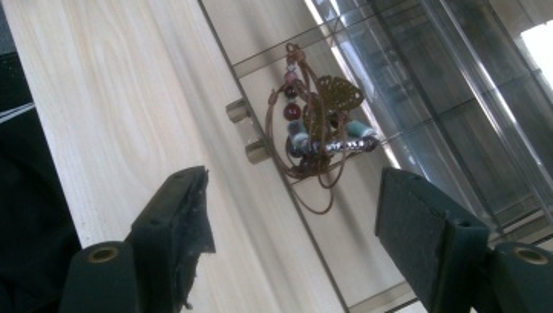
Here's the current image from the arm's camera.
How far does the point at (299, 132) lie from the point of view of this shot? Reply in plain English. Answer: From the viewpoint of this photo, the point at (299, 132) is 17cm away.
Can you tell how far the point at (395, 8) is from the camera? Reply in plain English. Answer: From where the picture was taken, the point at (395, 8) is about 27cm away.
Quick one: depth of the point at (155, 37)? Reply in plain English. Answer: The point at (155, 37) sits 26cm from the camera.
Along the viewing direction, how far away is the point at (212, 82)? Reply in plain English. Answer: Along the camera's viewing axis, the point at (212, 82) is 25cm out.
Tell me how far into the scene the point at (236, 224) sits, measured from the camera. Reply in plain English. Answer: In this image, the depth of the point at (236, 224) is roughly 24cm.
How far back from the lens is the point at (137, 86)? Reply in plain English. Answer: The range from the camera to the point at (137, 86) is 25cm.
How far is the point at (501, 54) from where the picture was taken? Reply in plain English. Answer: The camera's distance to the point at (501, 54) comes out to 27cm.
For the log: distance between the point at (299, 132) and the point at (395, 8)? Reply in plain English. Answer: The actual distance between the point at (299, 132) and the point at (395, 8) is close to 17cm.
